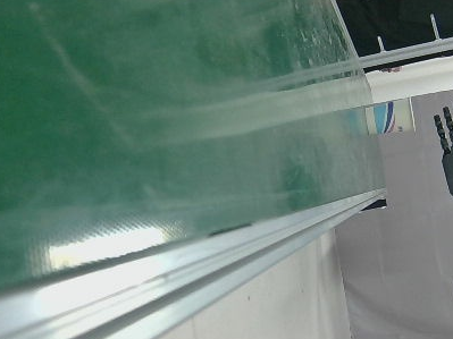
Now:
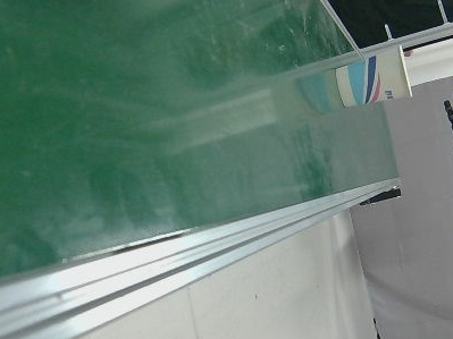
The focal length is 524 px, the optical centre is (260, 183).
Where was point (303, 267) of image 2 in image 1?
[291, 271]
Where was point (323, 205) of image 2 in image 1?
[339, 209]
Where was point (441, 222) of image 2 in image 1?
[422, 235]
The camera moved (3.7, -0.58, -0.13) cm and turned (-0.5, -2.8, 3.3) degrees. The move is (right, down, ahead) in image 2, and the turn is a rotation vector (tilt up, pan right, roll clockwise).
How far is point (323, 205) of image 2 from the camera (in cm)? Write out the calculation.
In image 1: (339, 209)
Lens distortion: small
Corrected for the turn = (339, 209) rotated by (0.5, 2.8, -3.3) degrees = (367, 199)
Parallax in x = 367 - 323 = 44 px
Pixels from centre = 367 - 260 = 107 px
Depth = (focal length × move right - pixels from centre × move ahead) / parallax = (524 × 3.7 - 107 × (-0.13)) / 44 = (1938.8 - (-13.91)) / 44 = 1952.71 / 44 = 44.4 cm
